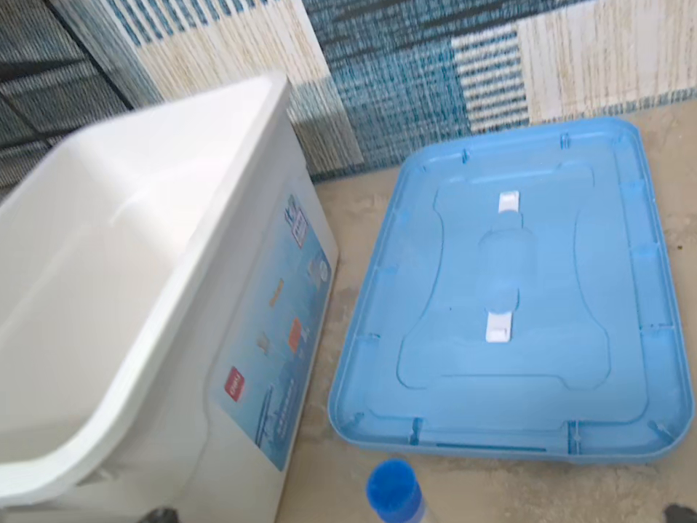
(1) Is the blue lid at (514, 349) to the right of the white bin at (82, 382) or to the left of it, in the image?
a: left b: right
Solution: b
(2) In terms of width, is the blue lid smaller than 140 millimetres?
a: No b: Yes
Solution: a
